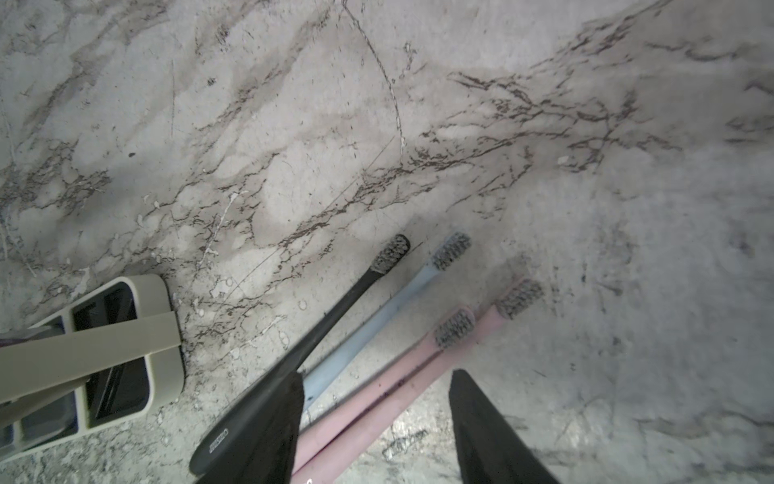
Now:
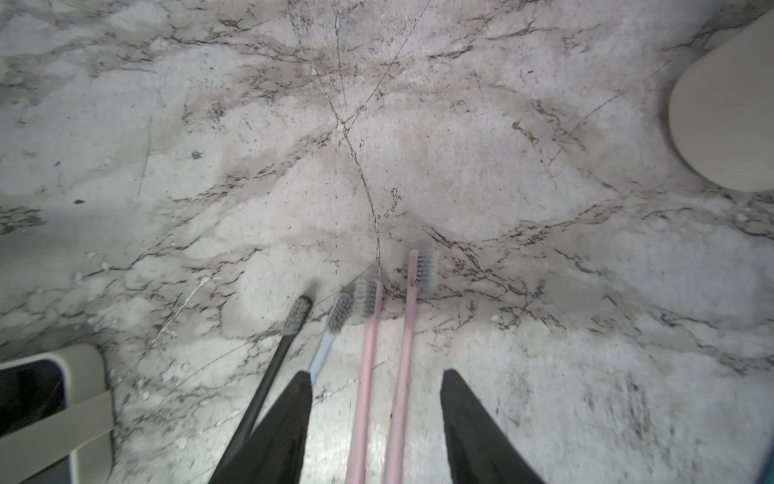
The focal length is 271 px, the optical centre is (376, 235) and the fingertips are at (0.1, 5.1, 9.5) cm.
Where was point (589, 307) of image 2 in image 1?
[722, 109]
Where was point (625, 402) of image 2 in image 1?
out of view
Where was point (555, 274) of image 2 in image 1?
[652, 78]
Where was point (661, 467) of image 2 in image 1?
out of view
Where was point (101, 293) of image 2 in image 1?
[157, 229]
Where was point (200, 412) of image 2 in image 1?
[247, 322]
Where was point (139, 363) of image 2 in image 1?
[192, 284]
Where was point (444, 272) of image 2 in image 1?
[483, 121]
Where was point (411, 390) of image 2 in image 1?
[460, 269]
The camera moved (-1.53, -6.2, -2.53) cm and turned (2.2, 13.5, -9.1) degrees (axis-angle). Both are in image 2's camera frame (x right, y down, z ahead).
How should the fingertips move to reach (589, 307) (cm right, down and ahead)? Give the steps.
In image 1: (722, 109)
Lens distortion: small, but non-square pixels can throw off triangulation
Depth by eye ~ 16.3 cm
Right of the camera ~ 12.9 cm
Down from the camera ~ 4.1 cm
From the fingertips = (right, down, depth) - fingertips = (12.9, 4.1, 16.3) - (0.1, 5.1, 9.5) = (12.8, -1.0, 6.8) cm
Between the fingers? no
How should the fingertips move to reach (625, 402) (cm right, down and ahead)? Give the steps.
In image 1: out of view, so can't triangulate
Depth by eye ~ 15.5 cm
Right of the camera ~ 14.3 cm
Down from the camera ~ 8.9 cm
From the fingertips = (right, down, depth) - fingertips = (14.3, 8.9, 15.5) - (0.1, 5.1, 9.5) = (14.2, 3.8, 6.0) cm
Between the fingers? no
